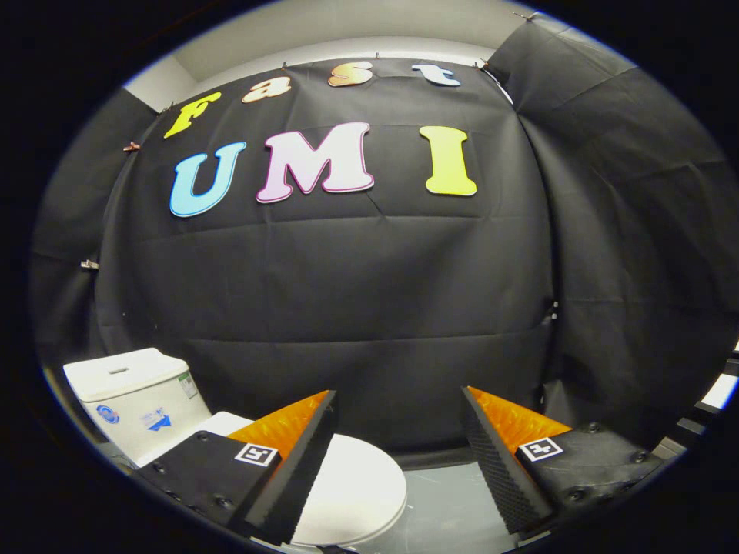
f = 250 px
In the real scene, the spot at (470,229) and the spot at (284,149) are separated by 686 mm, point to point.
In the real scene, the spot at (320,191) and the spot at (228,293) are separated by 471 mm, point to point.
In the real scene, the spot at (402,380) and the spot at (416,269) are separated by 388 mm, point to point.
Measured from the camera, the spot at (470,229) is 688 mm away.
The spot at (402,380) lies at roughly 691 mm from the camera.
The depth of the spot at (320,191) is 704 mm.
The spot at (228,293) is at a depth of 714 mm.
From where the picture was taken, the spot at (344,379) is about 697 mm away.
